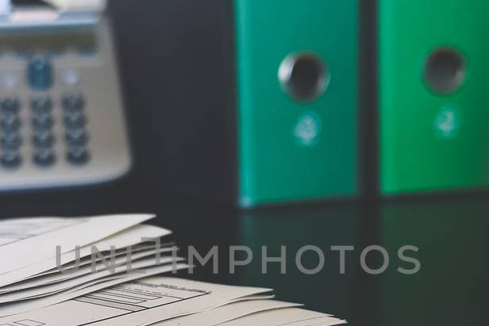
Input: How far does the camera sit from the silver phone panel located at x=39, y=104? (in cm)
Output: 91.8 cm
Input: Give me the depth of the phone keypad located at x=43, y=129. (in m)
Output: 0.914 m
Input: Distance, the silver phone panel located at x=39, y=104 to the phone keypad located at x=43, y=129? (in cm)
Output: 1.7 cm
